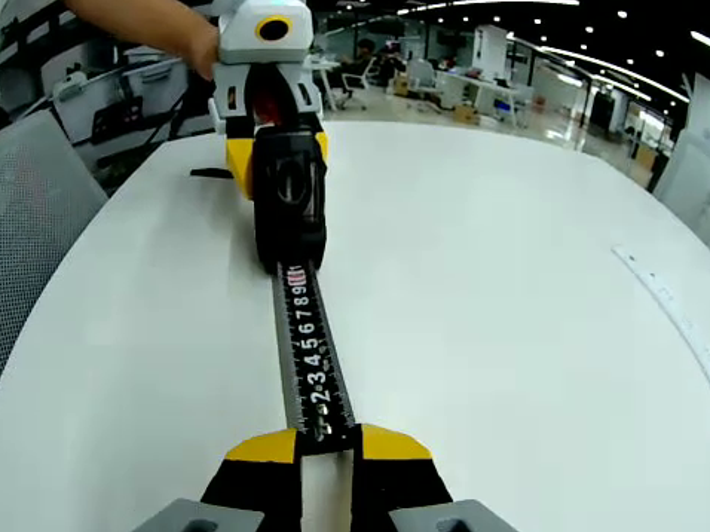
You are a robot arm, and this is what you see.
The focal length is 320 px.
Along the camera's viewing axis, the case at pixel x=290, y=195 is 7.5 inches out.
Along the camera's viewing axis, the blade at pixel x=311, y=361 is 5.5 inches out.
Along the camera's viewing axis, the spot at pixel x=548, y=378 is 5.7 inches out.
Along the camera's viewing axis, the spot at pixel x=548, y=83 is 164.2 inches out.
